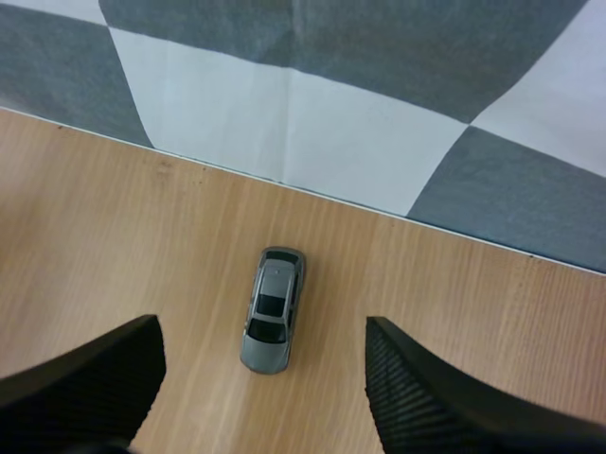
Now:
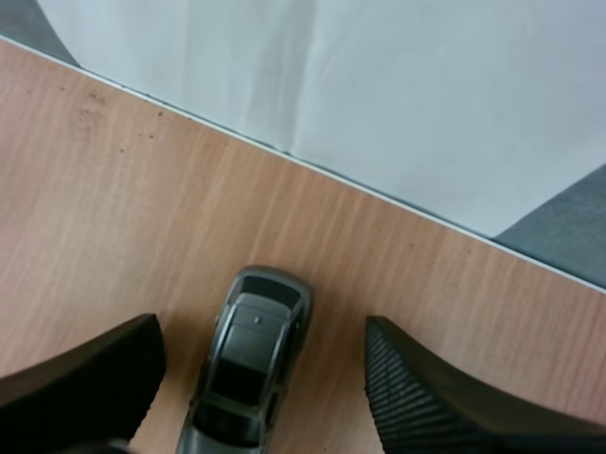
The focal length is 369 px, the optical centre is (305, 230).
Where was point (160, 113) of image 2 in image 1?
[204, 169]
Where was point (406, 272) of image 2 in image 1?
[358, 242]
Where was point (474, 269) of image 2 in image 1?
[397, 235]
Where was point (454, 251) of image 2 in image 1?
[384, 226]
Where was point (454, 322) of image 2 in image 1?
[390, 267]
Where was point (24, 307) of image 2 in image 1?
[137, 290]
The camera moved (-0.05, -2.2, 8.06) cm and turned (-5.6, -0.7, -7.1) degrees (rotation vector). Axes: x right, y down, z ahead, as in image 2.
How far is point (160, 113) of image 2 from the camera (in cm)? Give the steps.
Same point in image 1: (204, 169)
Lens distortion: small
Corrected for the turn = (204, 169) rotated by (5.6, 0.7, 7.1) degrees = (217, 119)
Disparity in x = 217 − 160 = 57 px
Pixels from centre = 217 − 305 = -88 px
Depth = (focal length × move right − pixels from centre × move ahead) / disparity = (369 × (-0.05) − (-88) × 8.06) / 57 = (-18.45 − (-709.28)) / 57 = 690.83 / 57 = 12.1 cm
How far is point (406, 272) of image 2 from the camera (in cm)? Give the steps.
Same point in image 1: (358, 242)
Lens distortion: small
Corrected for the turn = (358, 242) rotated by (5.6, 0.7, 7.1) degrees = (363, 213)
Disparity in y = 213 − 272 = -59 px
Pixels from centre = 213 − 230 = -17 px
Depth = (focal length × move down − pixels from centre × move ahead) / disparity = (369 × (-2.2) − (-17) × 8.06) / (-59) = (-811.8 − (-137.02)) / (-59) = -674.78 / (-59) = 11.4 cm
